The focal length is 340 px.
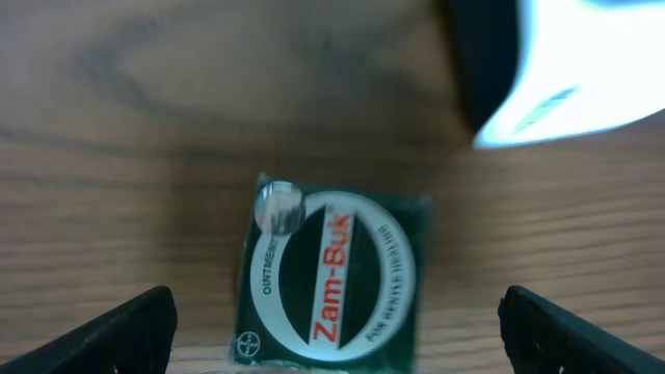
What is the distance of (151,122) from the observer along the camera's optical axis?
0.149 m

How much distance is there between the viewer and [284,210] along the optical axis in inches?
4.92

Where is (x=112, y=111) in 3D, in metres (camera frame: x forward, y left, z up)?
(0.148, 0.099, 0.034)

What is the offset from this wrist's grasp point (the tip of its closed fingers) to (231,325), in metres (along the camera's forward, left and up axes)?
(0.042, 0.042, -0.023)

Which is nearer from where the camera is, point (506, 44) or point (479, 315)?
point (506, 44)

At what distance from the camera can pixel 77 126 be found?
146 mm

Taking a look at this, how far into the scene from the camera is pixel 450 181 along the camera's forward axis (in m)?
0.155

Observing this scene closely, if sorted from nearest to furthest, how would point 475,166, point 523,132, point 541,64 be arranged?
1. point 541,64
2. point 523,132
3. point 475,166

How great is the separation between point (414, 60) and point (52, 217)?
17.5cm

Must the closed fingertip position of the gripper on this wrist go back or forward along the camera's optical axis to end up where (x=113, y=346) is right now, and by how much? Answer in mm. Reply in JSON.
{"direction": "back", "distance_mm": 21}

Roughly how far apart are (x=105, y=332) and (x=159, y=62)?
4.92 inches

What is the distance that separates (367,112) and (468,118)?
0.049 meters

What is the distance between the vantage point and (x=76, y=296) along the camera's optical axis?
134 mm

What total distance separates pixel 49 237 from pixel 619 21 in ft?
0.712

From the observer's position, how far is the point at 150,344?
3.43 inches

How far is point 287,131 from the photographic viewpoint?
153 millimetres

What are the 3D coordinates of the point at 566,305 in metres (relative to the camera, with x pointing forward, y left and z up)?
(0.150, -0.104, -0.053)

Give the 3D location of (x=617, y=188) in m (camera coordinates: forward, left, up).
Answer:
(0.162, -0.137, 0.000)

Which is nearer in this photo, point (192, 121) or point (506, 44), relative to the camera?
point (506, 44)

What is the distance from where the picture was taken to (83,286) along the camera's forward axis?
0.444 feet

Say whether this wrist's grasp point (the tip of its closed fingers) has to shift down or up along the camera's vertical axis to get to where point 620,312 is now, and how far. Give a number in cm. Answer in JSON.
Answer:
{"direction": "down", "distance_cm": 2.3}

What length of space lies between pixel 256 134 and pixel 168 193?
45mm

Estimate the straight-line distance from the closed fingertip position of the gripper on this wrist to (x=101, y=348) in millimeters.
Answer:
55

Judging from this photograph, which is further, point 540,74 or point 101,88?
point 101,88

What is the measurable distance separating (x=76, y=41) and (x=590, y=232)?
0.254m

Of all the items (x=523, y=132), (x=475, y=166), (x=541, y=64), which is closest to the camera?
(x=541, y=64)

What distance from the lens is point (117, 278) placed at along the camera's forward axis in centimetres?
13.7
